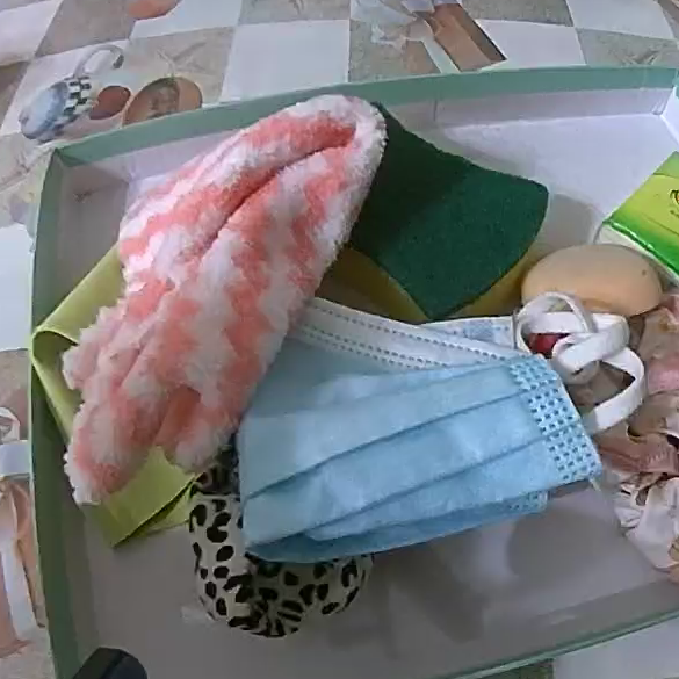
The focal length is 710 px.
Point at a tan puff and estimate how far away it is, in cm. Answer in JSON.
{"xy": [596, 281], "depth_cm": 22.7}
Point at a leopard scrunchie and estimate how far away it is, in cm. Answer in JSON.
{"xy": [272, 578], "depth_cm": 17.7}
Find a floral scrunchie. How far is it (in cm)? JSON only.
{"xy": [671, 464], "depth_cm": 21.7}
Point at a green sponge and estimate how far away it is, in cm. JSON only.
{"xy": [462, 221], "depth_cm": 23.7}
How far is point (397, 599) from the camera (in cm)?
21.5
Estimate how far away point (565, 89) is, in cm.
29.1
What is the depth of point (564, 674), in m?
0.212
